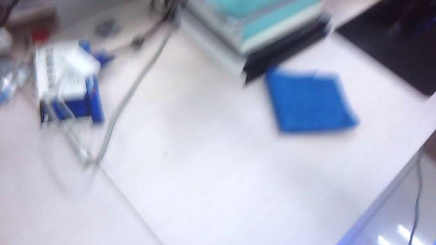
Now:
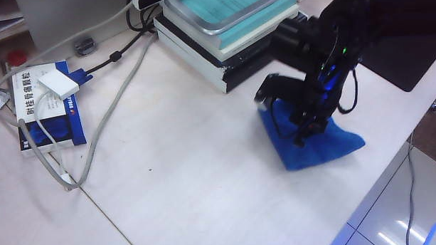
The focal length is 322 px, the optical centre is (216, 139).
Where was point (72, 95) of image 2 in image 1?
[93, 74]
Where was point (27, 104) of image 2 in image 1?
[49, 78]
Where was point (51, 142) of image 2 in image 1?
[71, 117]
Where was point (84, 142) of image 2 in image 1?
[103, 119]
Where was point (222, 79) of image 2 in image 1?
[242, 71]
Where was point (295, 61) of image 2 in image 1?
moved
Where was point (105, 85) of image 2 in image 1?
[126, 67]
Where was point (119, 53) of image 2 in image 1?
[142, 35]
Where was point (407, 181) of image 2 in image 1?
[414, 189]
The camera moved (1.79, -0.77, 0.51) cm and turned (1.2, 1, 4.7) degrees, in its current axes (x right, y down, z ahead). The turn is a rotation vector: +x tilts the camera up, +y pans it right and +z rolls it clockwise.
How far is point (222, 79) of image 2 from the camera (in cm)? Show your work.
Match in image 1: (242, 71)
Lens distortion: small
With the camera's turn undone = (242, 71) rotated by (-1.2, -1, -4.7) degrees = (231, 76)
Disparity in x = 231 - 222 = 9 px, too small to triangulate
Depth by eye ≈ 64.2 cm
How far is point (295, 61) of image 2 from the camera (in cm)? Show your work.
Match in image 1: it moved, so can't triangulate
Depth by eye ≈ 44.8 cm
